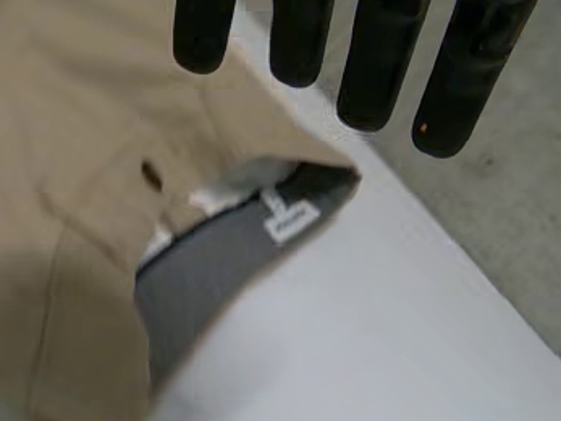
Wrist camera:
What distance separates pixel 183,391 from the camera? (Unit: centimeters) 27.3 centimeters
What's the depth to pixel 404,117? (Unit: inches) 28.5 inches
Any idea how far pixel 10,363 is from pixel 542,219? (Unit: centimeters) 57.8 centimeters
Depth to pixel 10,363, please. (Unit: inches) 8.8 inches
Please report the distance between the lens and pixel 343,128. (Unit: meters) 0.715 meters
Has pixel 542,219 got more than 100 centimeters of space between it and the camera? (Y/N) N
